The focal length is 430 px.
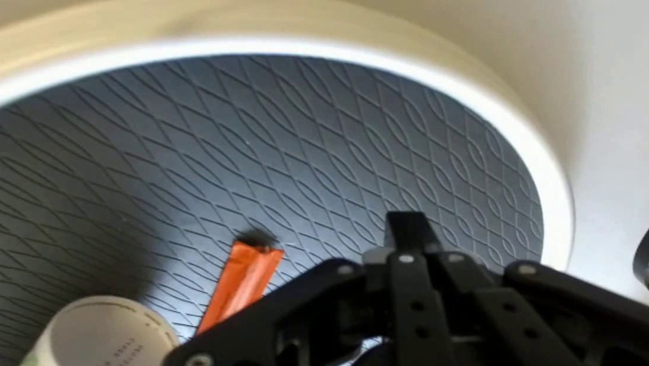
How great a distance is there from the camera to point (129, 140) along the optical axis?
0.570 ft

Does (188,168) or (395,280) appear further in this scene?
(188,168)

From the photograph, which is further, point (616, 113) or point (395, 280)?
point (616, 113)

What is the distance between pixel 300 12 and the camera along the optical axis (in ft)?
0.563

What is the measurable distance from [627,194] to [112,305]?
34.6cm

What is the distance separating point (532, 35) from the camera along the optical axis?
0.707ft

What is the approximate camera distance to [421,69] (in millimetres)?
186

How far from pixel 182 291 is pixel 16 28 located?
0.462 feet

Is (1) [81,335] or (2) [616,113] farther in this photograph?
(2) [616,113]

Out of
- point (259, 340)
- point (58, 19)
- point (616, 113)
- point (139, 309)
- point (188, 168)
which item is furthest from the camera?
point (616, 113)

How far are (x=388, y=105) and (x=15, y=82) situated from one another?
14.2cm

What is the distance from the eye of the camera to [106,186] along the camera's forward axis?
0.183 m

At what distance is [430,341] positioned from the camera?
85 millimetres

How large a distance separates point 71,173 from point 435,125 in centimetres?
16.1

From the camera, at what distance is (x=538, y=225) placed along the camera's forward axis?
0.909 ft

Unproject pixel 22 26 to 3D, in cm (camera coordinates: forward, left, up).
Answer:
(15.0, 10.3, 5.3)

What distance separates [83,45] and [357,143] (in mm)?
116

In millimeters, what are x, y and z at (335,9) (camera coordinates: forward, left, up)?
(179, -4, 71)

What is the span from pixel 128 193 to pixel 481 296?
152 mm

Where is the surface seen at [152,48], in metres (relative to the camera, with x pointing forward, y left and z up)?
(0.153, 0.060, 0.047)

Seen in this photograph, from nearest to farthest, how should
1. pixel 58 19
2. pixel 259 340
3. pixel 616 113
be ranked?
pixel 259 340
pixel 58 19
pixel 616 113

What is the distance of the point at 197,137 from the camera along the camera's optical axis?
181 millimetres

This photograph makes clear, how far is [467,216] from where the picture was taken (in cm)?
25.5
